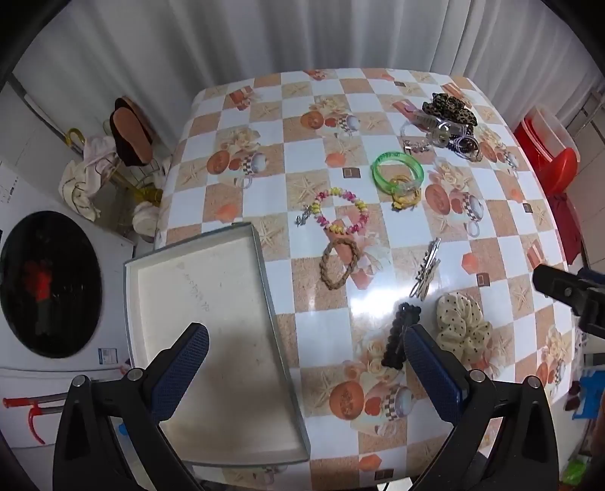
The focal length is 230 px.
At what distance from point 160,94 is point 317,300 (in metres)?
0.798

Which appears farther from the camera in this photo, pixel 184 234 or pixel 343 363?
pixel 184 234

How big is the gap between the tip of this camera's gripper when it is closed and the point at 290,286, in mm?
154

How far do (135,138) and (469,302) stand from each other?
36.32 inches

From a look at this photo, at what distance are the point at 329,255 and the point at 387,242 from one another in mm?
78

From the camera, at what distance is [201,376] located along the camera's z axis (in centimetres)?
25.0

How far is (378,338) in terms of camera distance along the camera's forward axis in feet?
0.843

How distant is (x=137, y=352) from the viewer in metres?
0.245

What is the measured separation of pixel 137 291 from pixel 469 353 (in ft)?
1.490

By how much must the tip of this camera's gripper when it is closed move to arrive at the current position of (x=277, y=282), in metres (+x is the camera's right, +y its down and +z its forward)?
(-0.034, -0.004, 0.155)

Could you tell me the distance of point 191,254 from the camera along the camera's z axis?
0.980 feet

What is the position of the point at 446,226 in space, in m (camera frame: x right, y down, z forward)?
(0.203, -0.046, 0.289)

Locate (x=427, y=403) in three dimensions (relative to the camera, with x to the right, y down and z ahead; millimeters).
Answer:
(156, 186, 225)

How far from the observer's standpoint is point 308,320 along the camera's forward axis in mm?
270

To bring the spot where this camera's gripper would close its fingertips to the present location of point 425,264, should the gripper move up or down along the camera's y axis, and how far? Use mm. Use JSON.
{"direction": "up", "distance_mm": 25}

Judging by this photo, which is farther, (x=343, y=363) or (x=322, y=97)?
(x=322, y=97)

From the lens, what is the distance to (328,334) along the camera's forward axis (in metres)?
0.264

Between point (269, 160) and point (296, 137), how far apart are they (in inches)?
2.58

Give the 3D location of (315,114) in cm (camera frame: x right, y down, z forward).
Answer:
(1.8, -26.1, 36.7)

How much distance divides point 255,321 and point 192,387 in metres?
0.130

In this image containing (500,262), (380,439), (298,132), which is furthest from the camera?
(298,132)

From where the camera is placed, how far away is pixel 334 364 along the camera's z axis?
253mm

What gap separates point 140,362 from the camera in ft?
0.802

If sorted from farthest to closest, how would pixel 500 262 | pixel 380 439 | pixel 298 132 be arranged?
1. pixel 298 132
2. pixel 500 262
3. pixel 380 439

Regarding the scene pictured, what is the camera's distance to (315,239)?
29.8 cm

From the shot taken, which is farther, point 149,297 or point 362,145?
point 362,145

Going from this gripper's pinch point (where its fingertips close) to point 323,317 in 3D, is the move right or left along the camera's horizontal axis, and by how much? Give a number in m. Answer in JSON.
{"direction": "right", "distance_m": 0.022}
